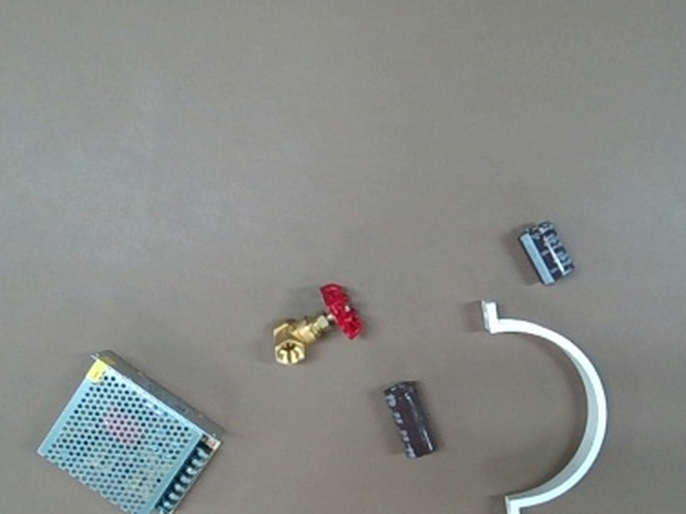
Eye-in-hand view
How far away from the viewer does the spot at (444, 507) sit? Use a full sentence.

Looking through the camera, the spot at (444, 507) is about 24.3in away.

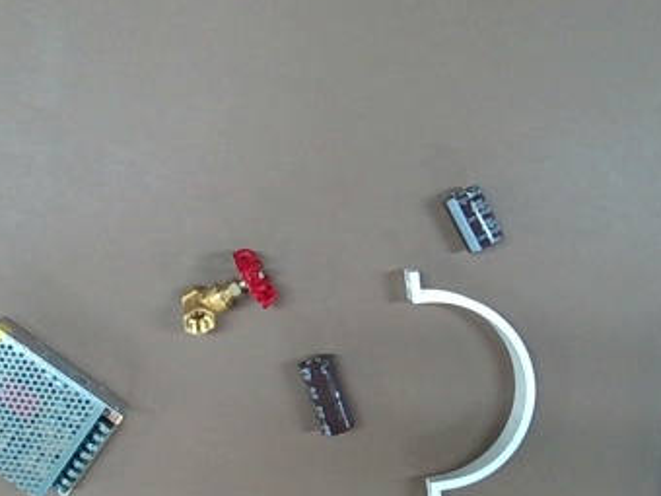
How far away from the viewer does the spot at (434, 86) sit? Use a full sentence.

Looking through the camera, the spot at (434, 86) is about 24.7in away.

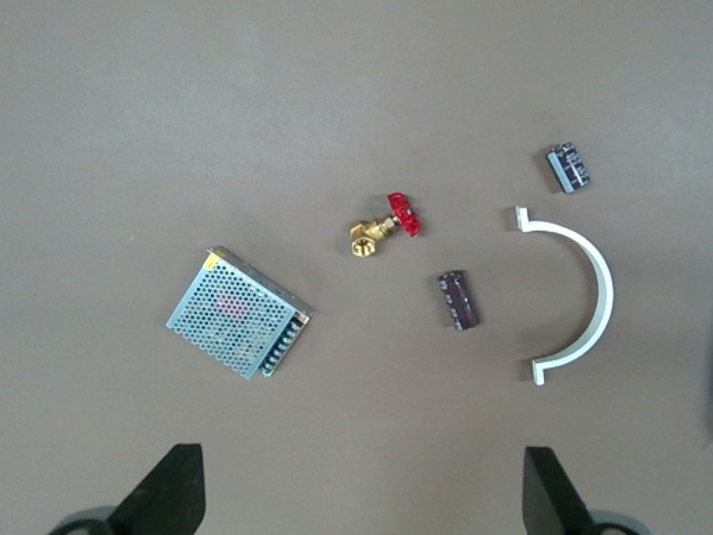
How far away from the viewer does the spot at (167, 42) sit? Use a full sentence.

Looking through the camera, the spot at (167, 42) is about 23.4in away.

